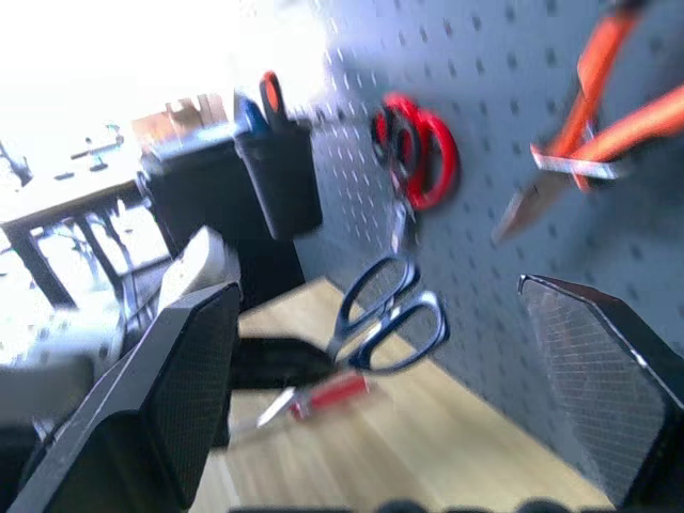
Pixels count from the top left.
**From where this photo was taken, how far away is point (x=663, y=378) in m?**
0.062 m

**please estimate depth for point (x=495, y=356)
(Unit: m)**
0.354 m

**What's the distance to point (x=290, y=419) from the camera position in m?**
0.414 m

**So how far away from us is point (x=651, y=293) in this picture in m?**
0.211 m

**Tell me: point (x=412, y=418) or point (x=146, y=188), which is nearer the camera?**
point (x=412, y=418)

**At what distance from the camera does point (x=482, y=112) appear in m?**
0.262 m

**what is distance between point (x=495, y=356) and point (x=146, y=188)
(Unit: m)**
0.731 m

